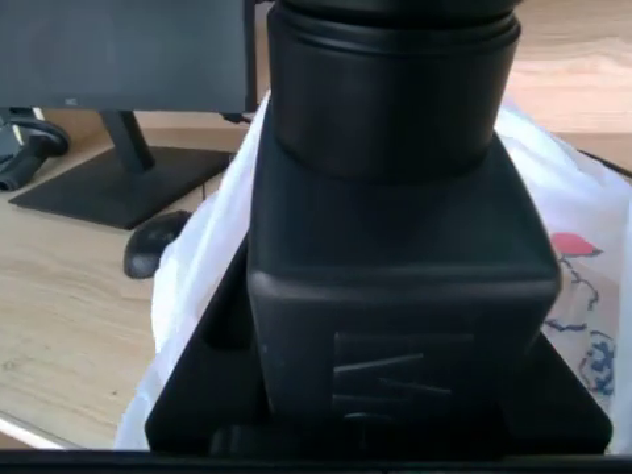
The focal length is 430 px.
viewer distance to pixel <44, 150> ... 653 mm.
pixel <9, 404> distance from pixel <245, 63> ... 329 mm.
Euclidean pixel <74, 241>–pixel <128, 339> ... 190 mm.
